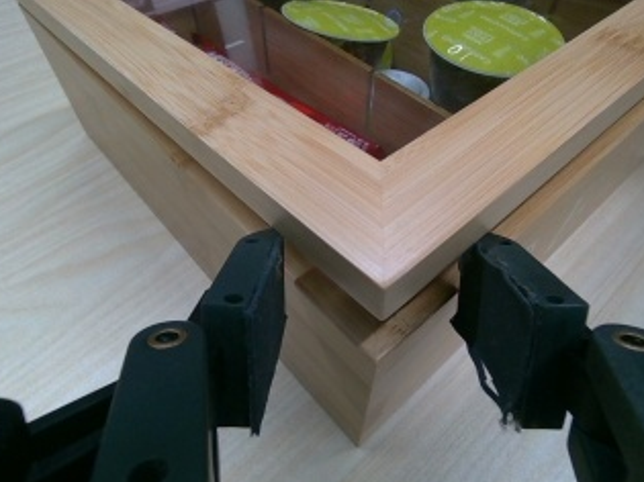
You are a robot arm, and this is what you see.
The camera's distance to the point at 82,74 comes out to 172 mm.
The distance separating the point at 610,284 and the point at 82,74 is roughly 236 mm.
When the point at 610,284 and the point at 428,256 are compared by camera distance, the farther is the point at 610,284.
